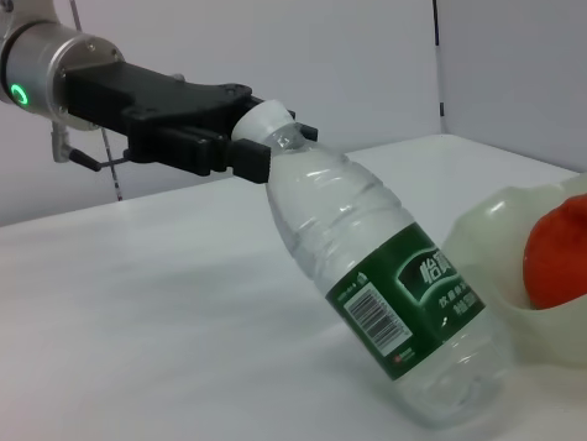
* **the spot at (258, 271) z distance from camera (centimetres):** 58.7
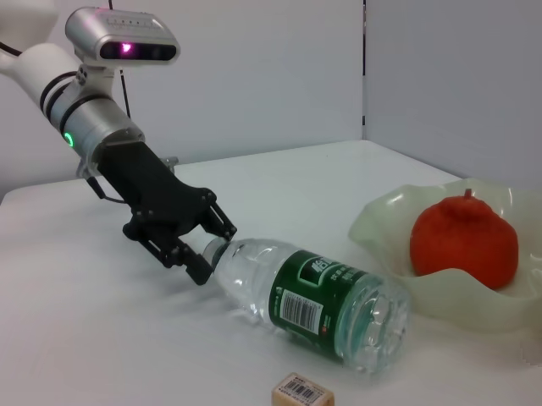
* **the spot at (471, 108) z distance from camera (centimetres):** 66.6
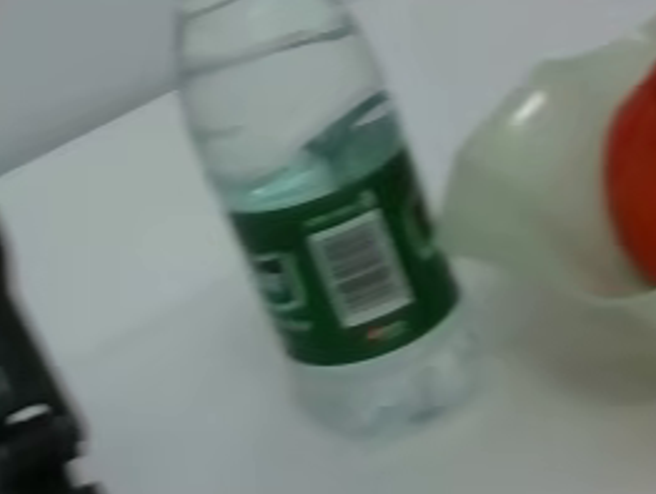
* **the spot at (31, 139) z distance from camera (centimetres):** 88.5
